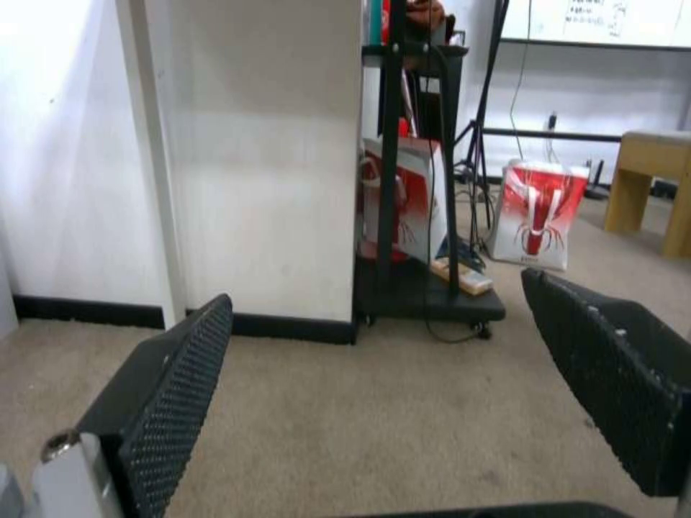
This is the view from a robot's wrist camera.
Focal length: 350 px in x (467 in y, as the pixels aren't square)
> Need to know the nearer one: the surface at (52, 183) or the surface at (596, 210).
the surface at (52, 183)
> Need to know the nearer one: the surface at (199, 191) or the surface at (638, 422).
the surface at (638, 422)
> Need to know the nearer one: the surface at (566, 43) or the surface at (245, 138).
the surface at (245, 138)
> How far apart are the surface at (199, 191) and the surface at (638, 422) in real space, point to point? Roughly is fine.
0.88 metres
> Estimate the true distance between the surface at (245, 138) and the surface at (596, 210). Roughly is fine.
2.38 metres
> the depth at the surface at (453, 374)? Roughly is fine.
0.84 metres
